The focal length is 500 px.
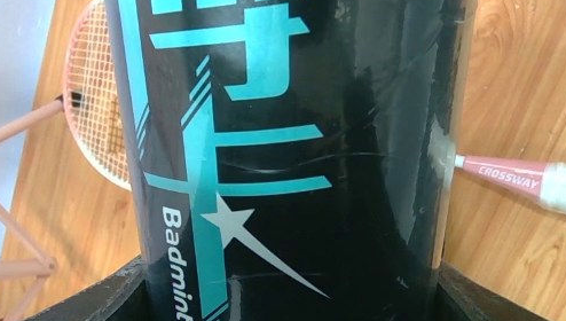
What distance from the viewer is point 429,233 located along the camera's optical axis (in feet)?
0.28

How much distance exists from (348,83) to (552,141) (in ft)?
0.78

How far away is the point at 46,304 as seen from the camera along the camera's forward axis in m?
0.61

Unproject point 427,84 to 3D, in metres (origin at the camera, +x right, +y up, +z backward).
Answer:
(0.022, 0.011, -0.075)

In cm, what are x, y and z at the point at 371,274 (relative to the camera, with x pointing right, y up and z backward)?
(1.5, -1.9, -8.1)

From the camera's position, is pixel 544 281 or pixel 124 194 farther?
pixel 124 194

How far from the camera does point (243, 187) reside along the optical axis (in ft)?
0.24

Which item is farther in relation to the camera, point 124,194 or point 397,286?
point 124,194

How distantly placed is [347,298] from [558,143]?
0.23 meters

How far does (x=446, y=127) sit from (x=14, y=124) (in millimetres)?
536

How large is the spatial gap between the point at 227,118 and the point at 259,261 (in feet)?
0.08

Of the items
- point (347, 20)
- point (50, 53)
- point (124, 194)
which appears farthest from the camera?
point (50, 53)

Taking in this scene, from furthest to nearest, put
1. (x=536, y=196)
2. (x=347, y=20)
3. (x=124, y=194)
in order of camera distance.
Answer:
(x=124, y=194), (x=536, y=196), (x=347, y=20)

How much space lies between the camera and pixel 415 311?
90 mm

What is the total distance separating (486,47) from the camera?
11.44 inches

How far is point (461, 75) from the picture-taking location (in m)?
0.08

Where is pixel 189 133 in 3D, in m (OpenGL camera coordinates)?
(-0.014, 0.004, -0.074)

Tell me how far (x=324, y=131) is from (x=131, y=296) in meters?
0.05

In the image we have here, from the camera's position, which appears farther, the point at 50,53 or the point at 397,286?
the point at 50,53

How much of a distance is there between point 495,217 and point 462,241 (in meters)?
0.03

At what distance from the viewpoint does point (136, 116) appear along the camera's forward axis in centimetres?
8.0

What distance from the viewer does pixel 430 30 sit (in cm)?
7.2

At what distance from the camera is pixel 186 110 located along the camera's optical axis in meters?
0.07
